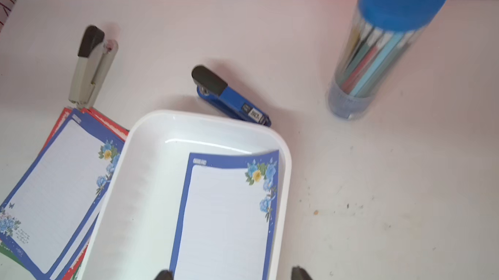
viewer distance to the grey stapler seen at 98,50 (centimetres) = 49.5
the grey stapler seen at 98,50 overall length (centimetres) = 14.8
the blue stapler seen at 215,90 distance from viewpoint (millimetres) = 403
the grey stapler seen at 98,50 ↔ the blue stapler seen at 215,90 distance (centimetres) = 27.6
